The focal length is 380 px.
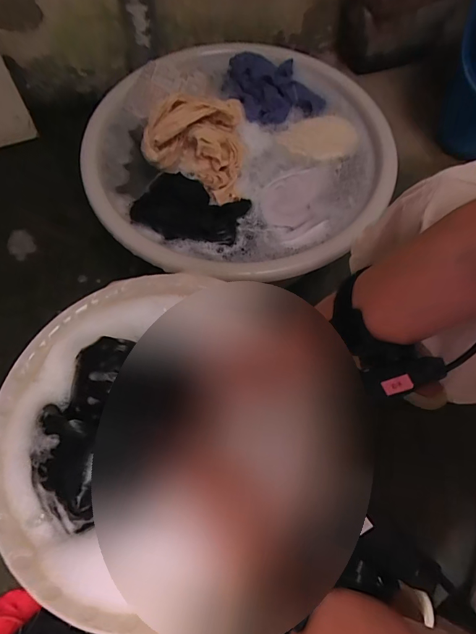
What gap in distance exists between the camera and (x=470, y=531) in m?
0.580

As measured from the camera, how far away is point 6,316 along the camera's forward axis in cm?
75.1

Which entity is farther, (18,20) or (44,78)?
(44,78)

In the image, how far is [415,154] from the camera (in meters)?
0.979

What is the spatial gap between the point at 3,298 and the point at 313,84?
28.34 inches

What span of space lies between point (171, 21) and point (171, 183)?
0.561 meters

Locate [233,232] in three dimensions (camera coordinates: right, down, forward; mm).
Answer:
(-6, -125, 571)

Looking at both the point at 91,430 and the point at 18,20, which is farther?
the point at 18,20

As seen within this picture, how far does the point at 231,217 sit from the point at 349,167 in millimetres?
227

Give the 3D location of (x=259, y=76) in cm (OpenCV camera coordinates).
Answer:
(3.8, -42.6, 68.1)

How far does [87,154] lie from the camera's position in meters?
0.598

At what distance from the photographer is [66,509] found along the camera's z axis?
14.23 inches

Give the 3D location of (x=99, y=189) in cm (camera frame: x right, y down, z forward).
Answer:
(-20.8, -19.1, 57.6)

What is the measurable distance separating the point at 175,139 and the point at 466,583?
2.643 ft

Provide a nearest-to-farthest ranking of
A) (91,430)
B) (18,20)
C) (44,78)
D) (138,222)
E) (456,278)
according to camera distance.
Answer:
(456,278) → (91,430) → (138,222) → (18,20) → (44,78)

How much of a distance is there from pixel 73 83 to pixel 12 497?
2.869ft

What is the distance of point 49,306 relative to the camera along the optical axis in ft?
2.493

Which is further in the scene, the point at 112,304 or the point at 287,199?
the point at 287,199

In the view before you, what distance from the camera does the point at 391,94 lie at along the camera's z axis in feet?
3.981

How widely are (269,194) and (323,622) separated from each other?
540mm

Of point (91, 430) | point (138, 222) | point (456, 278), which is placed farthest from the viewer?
point (138, 222)

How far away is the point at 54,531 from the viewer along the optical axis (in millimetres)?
372

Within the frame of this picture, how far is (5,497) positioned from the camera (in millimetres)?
375
